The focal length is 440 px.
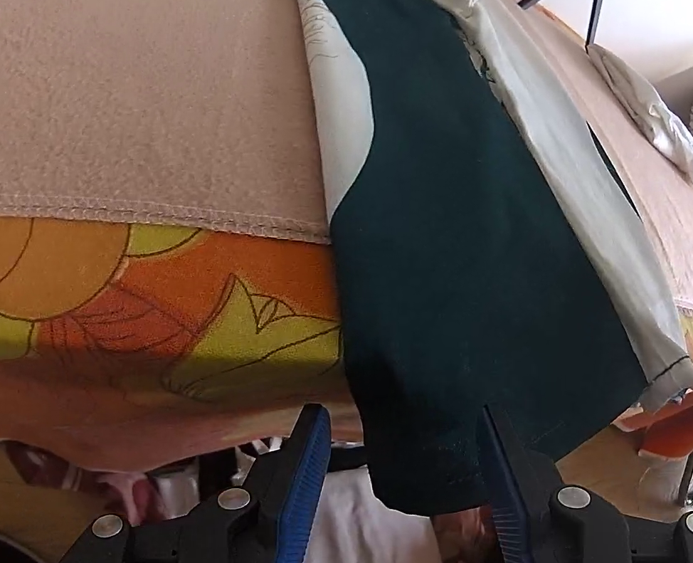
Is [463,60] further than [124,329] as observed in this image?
Yes

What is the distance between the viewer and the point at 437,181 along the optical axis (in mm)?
155

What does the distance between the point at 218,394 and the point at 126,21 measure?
15.3cm

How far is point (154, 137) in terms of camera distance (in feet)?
0.400

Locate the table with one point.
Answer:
(57, 79)

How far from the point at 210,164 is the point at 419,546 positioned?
1.426ft

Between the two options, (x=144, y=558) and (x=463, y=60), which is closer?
(x=144, y=558)

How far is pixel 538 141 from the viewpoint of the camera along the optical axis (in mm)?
206

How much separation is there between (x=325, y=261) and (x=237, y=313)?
0.031 meters

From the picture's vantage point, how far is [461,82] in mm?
201

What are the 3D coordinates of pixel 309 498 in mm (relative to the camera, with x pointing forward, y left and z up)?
(86, 9, -47)

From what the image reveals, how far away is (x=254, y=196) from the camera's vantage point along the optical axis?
127 millimetres

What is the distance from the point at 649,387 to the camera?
15.8cm

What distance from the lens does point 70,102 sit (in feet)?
0.375

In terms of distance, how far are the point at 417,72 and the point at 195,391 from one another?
0.554 ft

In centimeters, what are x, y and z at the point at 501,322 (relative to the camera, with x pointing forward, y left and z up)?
(14.1, -5.3, -1.4)

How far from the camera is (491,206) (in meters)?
0.160

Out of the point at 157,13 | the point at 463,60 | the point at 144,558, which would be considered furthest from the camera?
the point at 463,60
